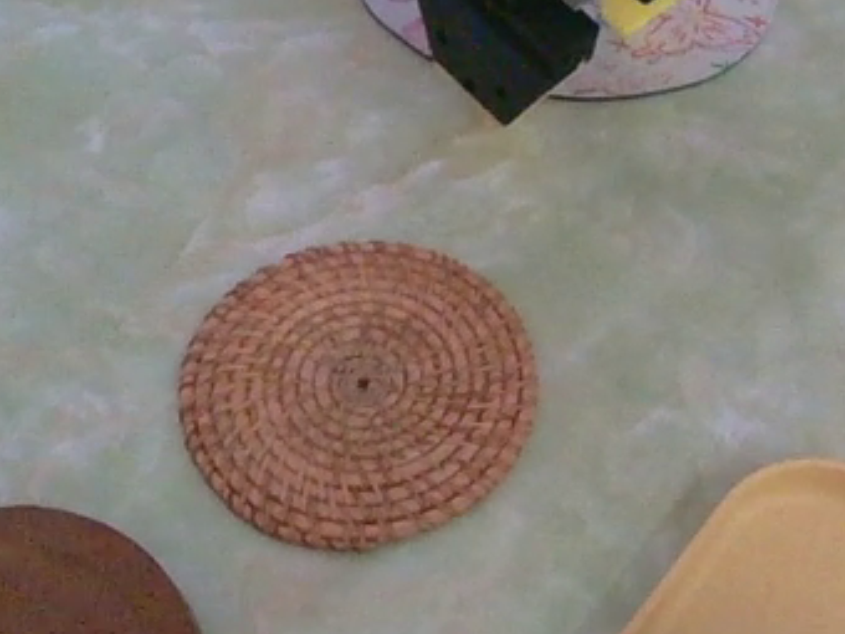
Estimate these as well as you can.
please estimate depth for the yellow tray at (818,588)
roughly 27.3 cm
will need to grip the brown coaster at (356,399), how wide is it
roughly 10.6 cm
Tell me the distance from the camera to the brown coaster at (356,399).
roughly 29.5 cm
